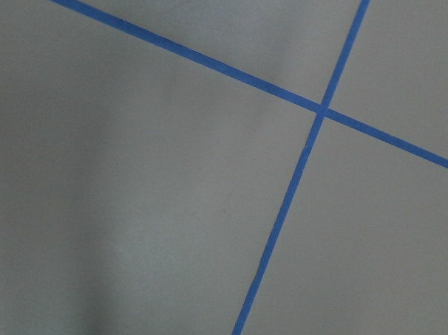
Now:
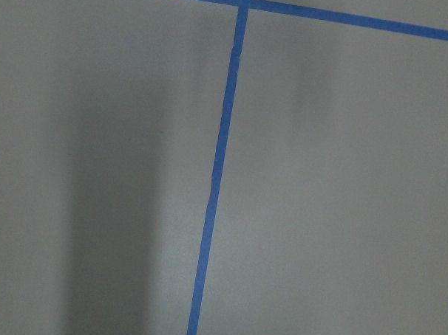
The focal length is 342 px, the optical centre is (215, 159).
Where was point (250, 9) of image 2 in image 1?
[325, 118]
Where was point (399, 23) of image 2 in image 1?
[435, 156]
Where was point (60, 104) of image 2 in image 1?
[133, 168]
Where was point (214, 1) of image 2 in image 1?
[297, 104]
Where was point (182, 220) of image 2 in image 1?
[225, 296]
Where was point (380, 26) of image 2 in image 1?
[421, 156]
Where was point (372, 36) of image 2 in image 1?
[413, 162]
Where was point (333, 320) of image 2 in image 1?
out of view
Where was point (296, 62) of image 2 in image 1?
[352, 171]
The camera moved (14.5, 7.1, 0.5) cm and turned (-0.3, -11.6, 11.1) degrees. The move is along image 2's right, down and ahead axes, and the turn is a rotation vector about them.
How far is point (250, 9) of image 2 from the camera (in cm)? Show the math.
Match in image 1: (325, 118)
Lens distortion: small
With the camera's turn undone = (325, 118) rotated by (0.3, 11.6, -11.1) degrees = (396, 83)
Disparity in x = 396 - 250 = 146 px
Pixels from centre = 396 - 215 = 181 px
Depth = (focal length * move right - pixels from centre * move ahead) / disparity = (342 * 14.5 - 181 * 0.5) / 146 = (4959 - 90.5) / 146 = 4868.5 / 146 = 33.3 cm
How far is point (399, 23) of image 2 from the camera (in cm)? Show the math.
Match in image 1: (435, 156)
Lens distortion: small
With the camera's turn undone = (435, 156) rotated by (0.3, 11.6, -11.1) degrees = (543, 96)
Disparity in x = 543 - 399 = 144 px
Pixels from centre = 543 - 215 = 328 px
Depth = (focal length * move right - pixels from centre * move ahead) / disparity = (342 * 14.5 - 328 * 0.5) / 144 = (4959 - 164) / 144 = 4795 / 144 = 33.3 cm
